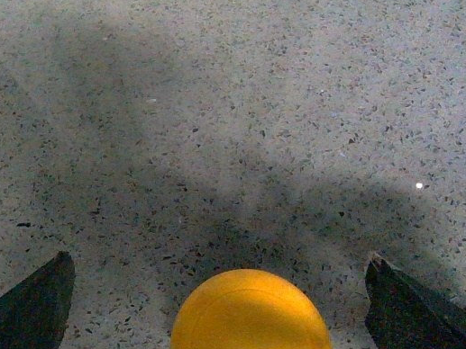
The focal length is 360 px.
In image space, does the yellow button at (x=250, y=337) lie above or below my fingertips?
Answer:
below
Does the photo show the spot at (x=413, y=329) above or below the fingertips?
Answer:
below
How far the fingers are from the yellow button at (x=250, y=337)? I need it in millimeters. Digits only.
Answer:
26
